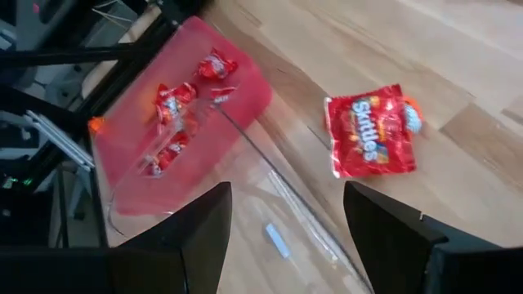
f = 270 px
Is it wrong to say that the red foil packet at 216,66 sits right of the red candy packet at 365,115 from the camera's point of view?
yes
To widen the gap between the red candy packet at 365,115 and the red foil packet at 216,66, which way in the picture should the red candy packet at 365,115 be slid, right or left?
right
